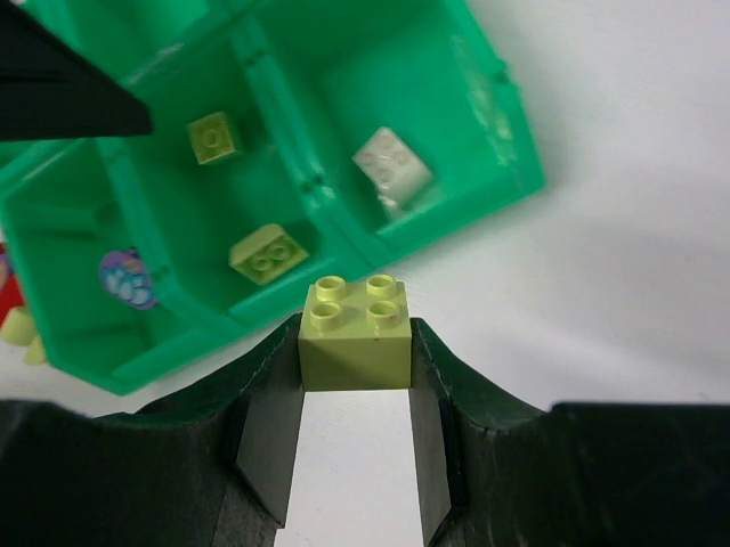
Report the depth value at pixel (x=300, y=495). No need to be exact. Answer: 35 cm.
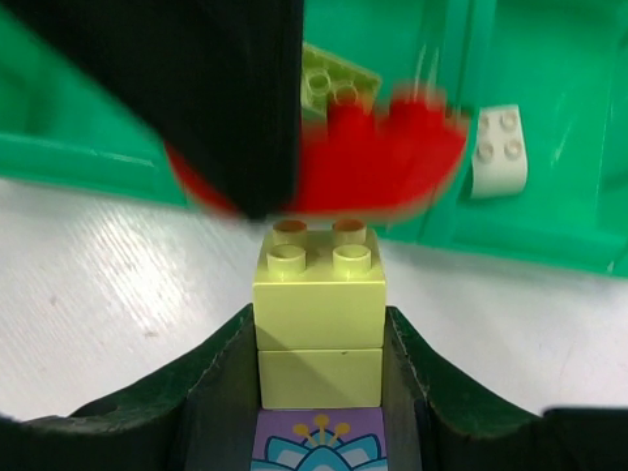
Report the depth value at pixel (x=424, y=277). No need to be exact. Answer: 30 cm.
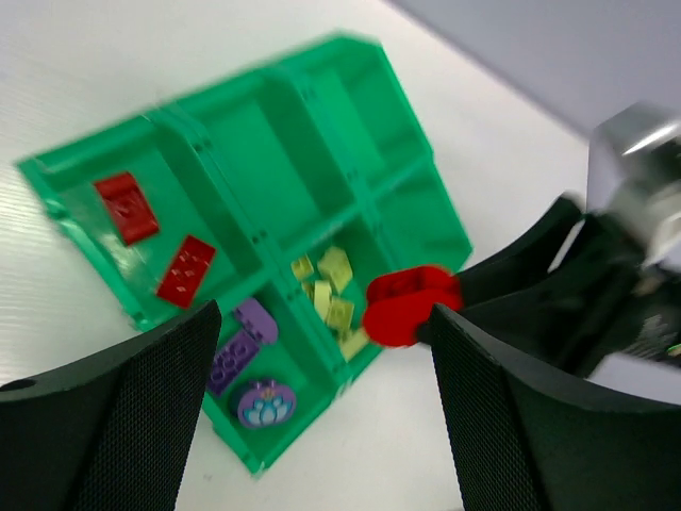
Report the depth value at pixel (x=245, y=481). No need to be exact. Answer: 44 cm.
